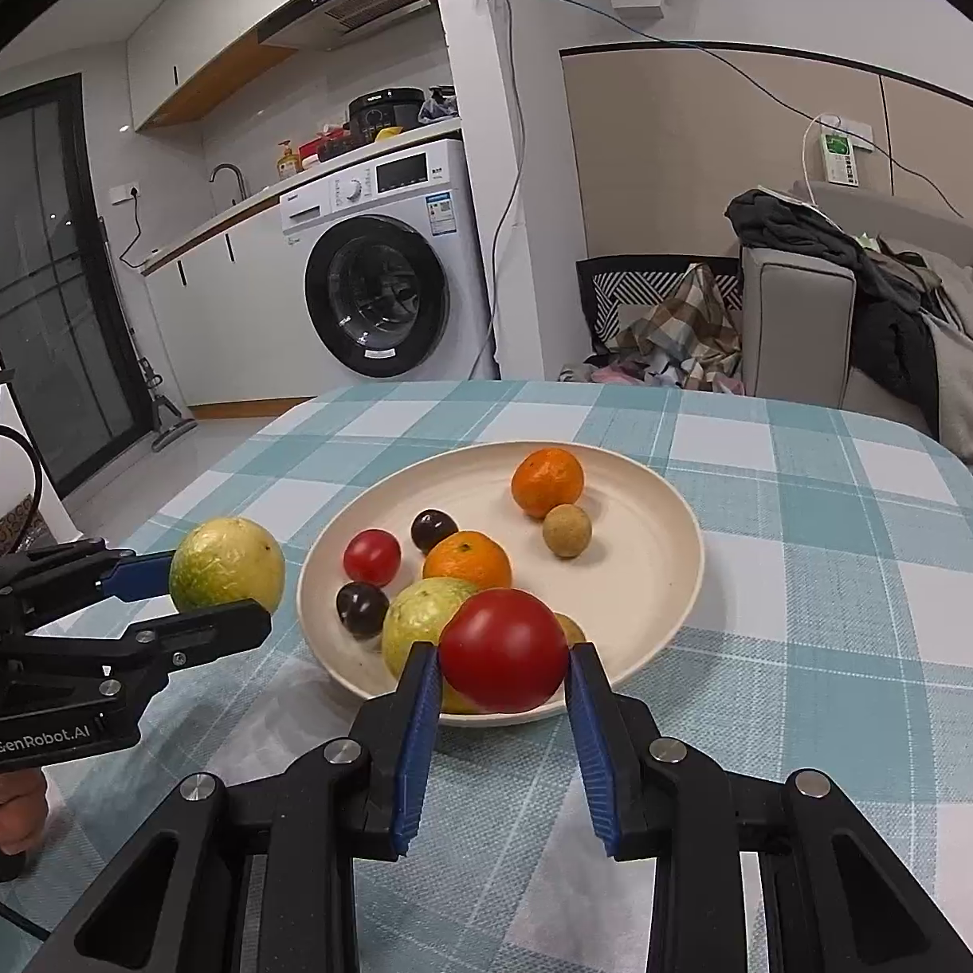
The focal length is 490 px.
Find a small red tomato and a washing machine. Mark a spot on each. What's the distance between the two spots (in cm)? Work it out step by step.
Small red tomato: pixel (372, 557), depth ≈ 24.0 cm
Washing machine: pixel (392, 268), depth ≈ 138.5 cm
Offset in the image plane ≈ 93.7 cm
Depth offset = 138.5 − 24.0 = 114.5 cm
Total distance = √(offset in the image plane² + depth offset²) = √(93.7² + 114.5²) = 148.0 cm
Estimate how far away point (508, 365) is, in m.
1.248
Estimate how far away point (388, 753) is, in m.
0.079
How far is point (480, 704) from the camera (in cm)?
11.4
